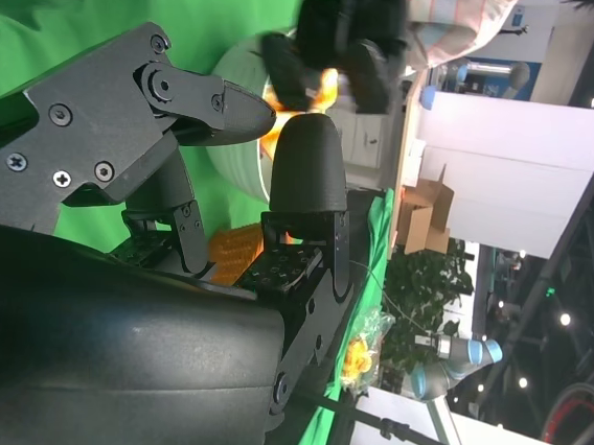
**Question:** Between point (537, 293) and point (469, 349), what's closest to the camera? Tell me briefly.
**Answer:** Point (469, 349), by the look of it.

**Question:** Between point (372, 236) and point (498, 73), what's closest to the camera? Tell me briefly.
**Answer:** Point (372, 236), by the look of it.

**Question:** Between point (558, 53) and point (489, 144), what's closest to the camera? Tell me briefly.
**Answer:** Point (489, 144), by the look of it.

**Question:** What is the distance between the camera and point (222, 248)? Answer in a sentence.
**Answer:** It's 1.5 ft away.

